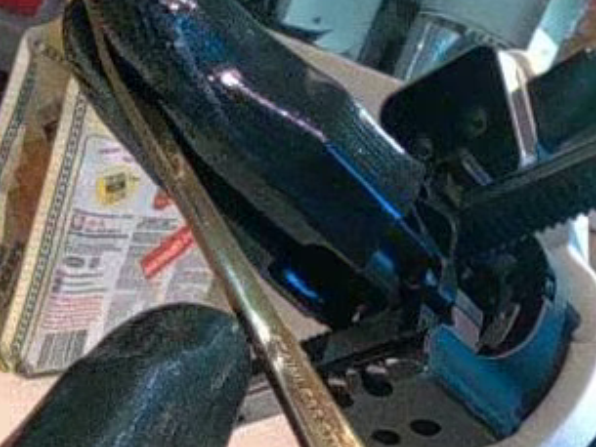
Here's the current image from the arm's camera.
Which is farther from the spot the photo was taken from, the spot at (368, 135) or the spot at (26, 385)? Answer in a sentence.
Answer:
I think the spot at (26, 385).
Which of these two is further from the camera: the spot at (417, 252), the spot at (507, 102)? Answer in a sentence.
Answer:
My answer is the spot at (507, 102).
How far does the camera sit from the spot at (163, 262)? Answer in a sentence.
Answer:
I'd estimate 0.489 meters.
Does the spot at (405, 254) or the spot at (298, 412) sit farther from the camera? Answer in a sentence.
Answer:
The more distant is the spot at (405, 254).
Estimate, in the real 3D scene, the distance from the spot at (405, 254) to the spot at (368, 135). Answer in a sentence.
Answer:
It's about 0.021 meters.
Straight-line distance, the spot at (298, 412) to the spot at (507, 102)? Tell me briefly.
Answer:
Just about 0.106 meters.
